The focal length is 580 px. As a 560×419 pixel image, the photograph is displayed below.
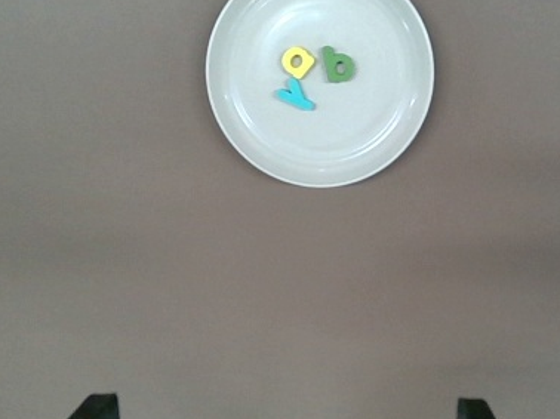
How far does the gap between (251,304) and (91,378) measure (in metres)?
0.207

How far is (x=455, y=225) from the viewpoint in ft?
1.793

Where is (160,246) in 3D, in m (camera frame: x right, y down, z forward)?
(-0.119, 0.037, 0.594)

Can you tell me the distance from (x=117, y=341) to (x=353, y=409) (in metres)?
0.267

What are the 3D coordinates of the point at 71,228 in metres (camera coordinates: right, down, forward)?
(-0.209, 0.019, 0.600)

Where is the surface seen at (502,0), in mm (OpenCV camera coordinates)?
(193, -181, 478)

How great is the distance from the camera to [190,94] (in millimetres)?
541

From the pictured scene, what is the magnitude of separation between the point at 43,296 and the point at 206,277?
0.179 m

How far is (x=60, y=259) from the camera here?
61.3cm

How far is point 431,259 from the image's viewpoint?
56.1 centimetres

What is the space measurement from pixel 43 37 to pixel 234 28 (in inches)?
7.10

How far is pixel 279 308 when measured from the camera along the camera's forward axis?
600 mm

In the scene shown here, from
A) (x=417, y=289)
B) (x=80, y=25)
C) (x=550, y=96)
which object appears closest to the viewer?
(x=550, y=96)

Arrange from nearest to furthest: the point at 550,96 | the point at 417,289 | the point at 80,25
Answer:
the point at 550,96
the point at 80,25
the point at 417,289

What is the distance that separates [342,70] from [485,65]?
0.418ft

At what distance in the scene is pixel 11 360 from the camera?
662 mm

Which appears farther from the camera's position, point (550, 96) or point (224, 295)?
point (224, 295)

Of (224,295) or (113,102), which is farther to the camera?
(224,295)

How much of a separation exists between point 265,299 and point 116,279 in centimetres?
15.7

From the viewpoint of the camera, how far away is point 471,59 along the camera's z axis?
0.497 m

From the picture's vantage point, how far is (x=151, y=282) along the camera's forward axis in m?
0.609

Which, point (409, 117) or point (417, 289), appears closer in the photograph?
point (409, 117)

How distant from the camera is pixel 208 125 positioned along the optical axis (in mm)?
548
